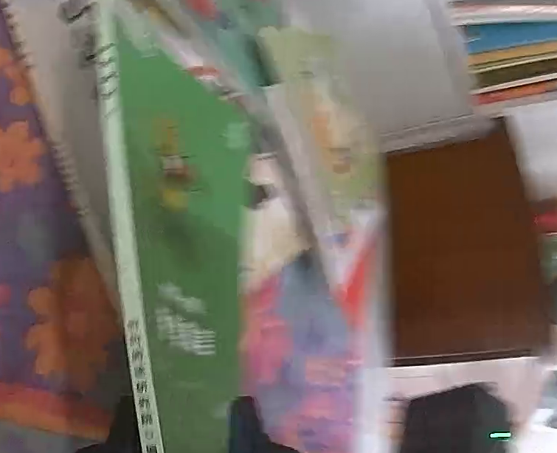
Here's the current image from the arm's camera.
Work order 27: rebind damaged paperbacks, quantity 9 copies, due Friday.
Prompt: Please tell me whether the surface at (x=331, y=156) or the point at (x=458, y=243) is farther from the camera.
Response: point at (x=458, y=243)

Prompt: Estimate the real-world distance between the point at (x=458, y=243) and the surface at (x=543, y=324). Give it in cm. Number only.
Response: 16.7

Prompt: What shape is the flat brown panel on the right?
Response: Roughly rectangular

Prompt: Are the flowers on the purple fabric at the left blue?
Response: No, the flowers on that fabric are orange.

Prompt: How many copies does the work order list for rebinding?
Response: The work order lists 9 copies.

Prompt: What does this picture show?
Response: A blurry close view of a green book with a pale spine among other books and papers, with orange-flowered purple fabric on the left and a brown panel on the right.

